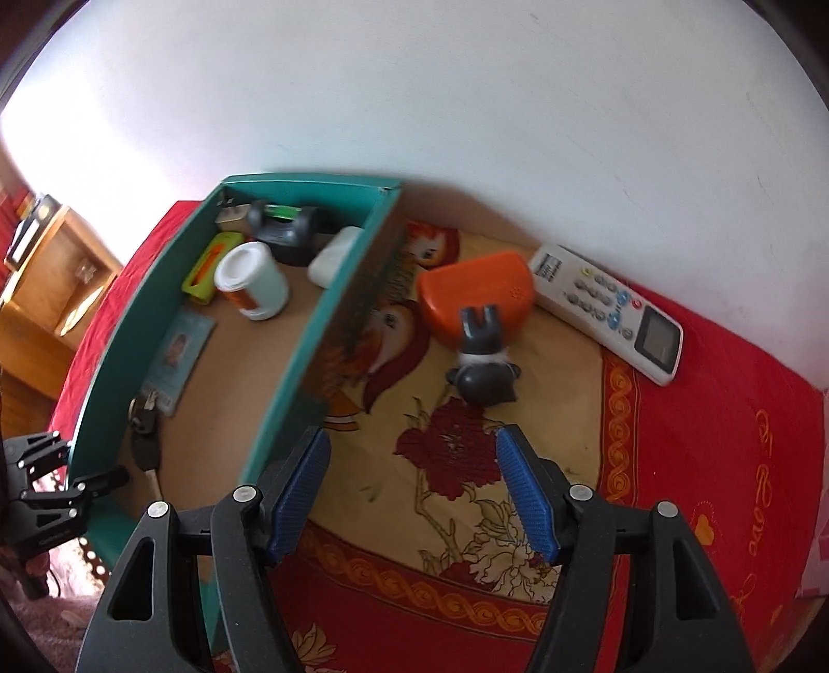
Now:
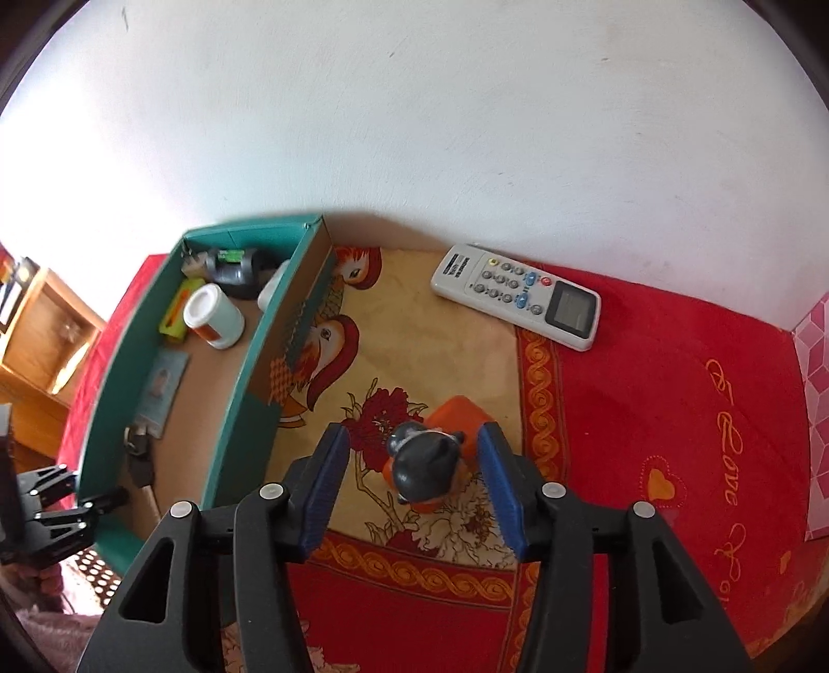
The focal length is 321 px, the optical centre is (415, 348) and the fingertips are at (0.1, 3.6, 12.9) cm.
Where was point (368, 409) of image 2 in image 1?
[437, 420]
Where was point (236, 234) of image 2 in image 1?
[291, 187]
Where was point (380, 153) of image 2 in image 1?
[485, 123]
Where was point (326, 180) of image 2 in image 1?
[413, 143]
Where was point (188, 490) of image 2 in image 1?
[201, 483]
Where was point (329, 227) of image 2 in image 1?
[406, 196]
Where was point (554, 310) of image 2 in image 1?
[643, 338]
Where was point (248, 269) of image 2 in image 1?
[304, 230]
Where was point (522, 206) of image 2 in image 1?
[628, 218]
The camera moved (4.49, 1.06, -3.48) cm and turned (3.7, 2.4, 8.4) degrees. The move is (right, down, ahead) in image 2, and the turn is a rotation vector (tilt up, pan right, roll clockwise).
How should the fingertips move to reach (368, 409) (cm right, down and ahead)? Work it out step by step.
Same point in image 1: (437, 420)
Lens distortion: small
With the camera's turn undone = (437, 420) rotated by (-3.7, -2.4, -8.4) degrees = (436, 439)
Disparity in x = 436 - 368 = 68 px
Pixels from centre = 436 - 415 = 21 px
Depth = (focal length * move right - pixels from centre * move ahead) / disparity = (321 * 4.49 - 21 * (-3.48)) / 68 = (1441.29 - (-73.08)) / 68 = 1514.37 / 68 = 22.3 cm
Right of the camera = (x - centre x) * depth / focal length = (368 - 415) * 22.3 / 321 = -3.3 cm
Down from the camera = (y - centre y) * depth / focal length = (409 - 348) * 22.3 / 321 = 4.2 cm
Offset = (right, down, depth) - fingertips = (-3.3, 4.2, 22.3) - (0.1, 3.6, 12.9) = (-3.4, 0.6, 9.4) cm
Between the fingers? no
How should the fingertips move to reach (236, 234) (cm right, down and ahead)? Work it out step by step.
Same point in image 1: (291, 187)
Lens distortion: too large to triangulate
Depth by eye ≈ 25.5 cm
Right of the camera ≈ -16.9 cm
Down from the camera ≈ -10.8 cm
Offset = (right, down, depth) - fingertips = (-16.9, -10.8, 25.5) - (0.1, 3.6, 12.9) = (-17.0, -14.4, 12.6) cm
Between the fingers? no
